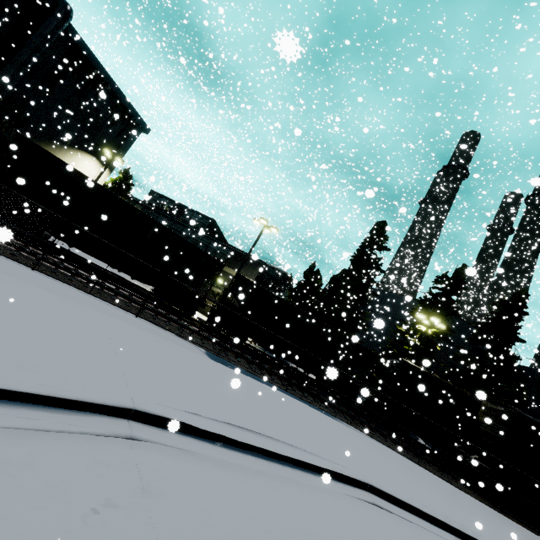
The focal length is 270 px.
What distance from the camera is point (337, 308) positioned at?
102ft

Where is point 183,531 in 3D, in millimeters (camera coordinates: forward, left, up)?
(3166, 1014, -3062)

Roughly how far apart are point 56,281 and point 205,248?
20.1 metres

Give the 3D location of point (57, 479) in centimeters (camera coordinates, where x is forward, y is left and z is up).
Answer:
(293, 230, -228)

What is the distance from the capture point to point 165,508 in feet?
10.9

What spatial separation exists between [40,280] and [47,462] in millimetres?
8104

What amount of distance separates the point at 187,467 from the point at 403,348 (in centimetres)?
2575

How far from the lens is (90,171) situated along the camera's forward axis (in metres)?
30.0

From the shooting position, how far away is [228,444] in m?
5.57

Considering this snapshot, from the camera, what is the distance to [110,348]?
630 centimetres

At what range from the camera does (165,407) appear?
500cm

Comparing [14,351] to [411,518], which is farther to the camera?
[411,518]

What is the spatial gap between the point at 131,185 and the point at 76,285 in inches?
924

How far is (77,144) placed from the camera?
27.6m

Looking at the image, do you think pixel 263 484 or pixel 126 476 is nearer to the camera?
pixel 126 476

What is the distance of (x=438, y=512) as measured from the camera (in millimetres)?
7996

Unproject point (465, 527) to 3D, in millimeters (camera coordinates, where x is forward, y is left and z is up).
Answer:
(7867, -5691, -7511)

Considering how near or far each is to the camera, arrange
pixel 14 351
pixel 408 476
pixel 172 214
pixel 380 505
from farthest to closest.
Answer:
pixel 172 214
pixel 408 476
pixel 380 505
pixel 14 351

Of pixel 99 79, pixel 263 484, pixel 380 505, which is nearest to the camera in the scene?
pixel 263 484

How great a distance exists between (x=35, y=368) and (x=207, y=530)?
132 inches

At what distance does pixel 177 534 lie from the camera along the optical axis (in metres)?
3.09

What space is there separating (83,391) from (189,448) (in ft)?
6.44
